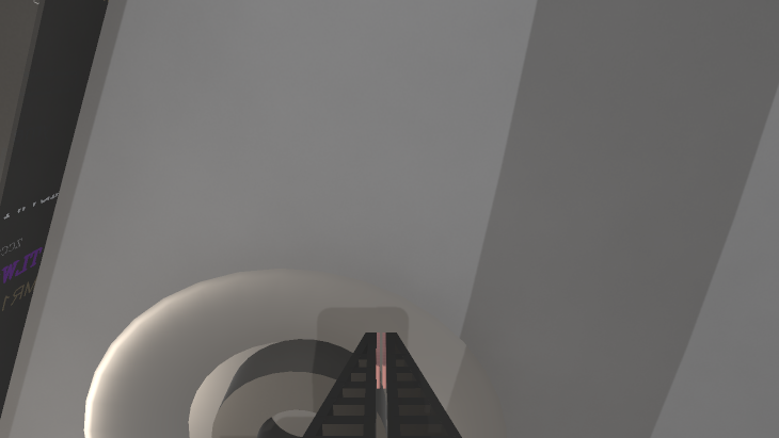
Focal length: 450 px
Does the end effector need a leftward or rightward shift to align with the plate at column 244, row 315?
left
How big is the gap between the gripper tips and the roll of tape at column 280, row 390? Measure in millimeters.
40 millimeters
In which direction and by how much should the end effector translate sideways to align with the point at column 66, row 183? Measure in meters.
0.113 meters to the left
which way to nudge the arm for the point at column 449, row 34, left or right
right
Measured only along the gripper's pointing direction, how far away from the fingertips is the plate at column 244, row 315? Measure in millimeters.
11 millimeters
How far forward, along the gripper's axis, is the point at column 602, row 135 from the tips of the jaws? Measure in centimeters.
2.2 centimeters
